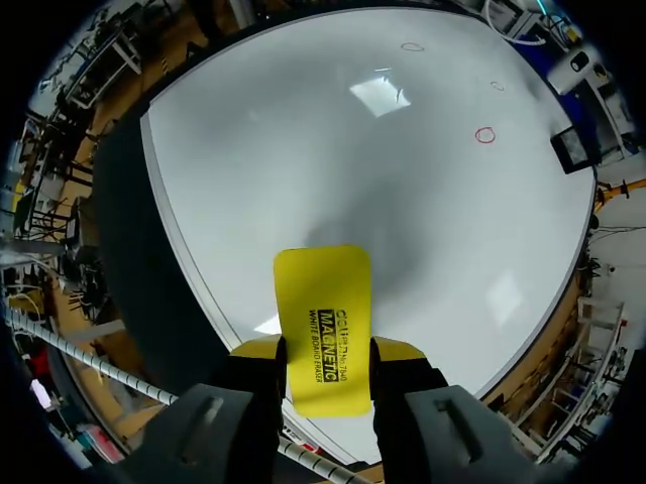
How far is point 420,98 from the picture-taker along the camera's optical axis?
7.00 inches

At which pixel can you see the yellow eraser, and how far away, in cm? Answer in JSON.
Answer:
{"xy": [323, 297], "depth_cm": 9.3}

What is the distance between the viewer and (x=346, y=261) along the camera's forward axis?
0.093m

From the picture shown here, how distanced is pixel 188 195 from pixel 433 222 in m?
0.230

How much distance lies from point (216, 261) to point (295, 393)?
5.01 inches

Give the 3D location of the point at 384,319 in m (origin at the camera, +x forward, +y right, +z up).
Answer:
(0.166, 0.047, -0.061)

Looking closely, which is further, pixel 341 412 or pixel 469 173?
pixel 469 173

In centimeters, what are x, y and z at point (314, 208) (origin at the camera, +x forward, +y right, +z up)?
(17.0, -1.1, 3.1)

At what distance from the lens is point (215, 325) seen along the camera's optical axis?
165 millimetres

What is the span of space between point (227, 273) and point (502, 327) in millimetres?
288

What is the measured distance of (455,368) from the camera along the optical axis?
16.4 cm

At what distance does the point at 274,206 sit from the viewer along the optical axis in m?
0.170

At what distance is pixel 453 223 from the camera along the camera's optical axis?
171 millimetres

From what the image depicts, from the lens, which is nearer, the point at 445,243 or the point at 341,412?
the point at 341,412

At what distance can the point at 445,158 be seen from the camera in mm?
174

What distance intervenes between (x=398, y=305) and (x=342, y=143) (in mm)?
148

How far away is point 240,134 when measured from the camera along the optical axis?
174mm
